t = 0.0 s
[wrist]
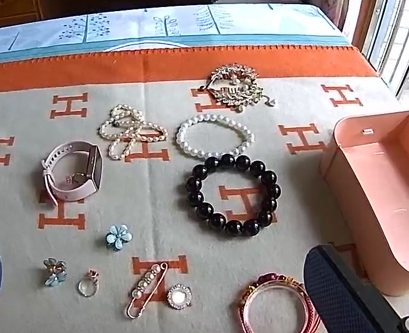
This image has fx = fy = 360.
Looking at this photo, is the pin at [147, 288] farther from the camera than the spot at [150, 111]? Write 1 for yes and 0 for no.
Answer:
0
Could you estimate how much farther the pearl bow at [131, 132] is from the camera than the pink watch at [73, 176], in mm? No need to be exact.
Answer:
51 mm
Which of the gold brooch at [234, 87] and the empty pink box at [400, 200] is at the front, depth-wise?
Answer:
the empty pink box
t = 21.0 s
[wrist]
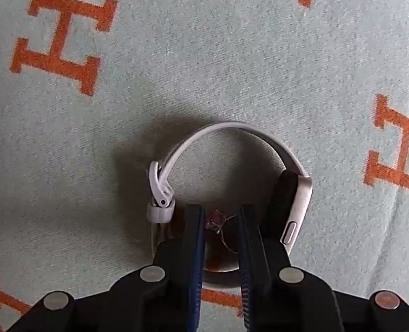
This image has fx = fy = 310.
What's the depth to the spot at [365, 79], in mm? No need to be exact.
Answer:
130 mm
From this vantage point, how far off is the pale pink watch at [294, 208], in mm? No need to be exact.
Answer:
111 mm
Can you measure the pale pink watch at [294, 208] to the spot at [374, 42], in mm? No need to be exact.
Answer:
93 mm
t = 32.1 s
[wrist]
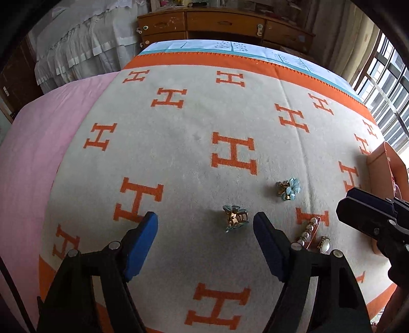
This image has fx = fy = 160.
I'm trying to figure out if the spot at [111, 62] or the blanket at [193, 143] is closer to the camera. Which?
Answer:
the blanket at [193, 143]
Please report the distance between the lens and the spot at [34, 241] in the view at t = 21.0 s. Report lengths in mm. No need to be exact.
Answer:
127 mm
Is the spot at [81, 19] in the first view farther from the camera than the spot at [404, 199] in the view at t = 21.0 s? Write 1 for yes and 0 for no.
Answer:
1
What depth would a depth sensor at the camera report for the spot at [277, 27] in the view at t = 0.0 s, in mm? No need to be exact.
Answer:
554 mm
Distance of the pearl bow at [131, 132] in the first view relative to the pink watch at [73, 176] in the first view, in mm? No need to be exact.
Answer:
85 mm
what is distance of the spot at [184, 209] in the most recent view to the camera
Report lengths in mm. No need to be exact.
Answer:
134 mm
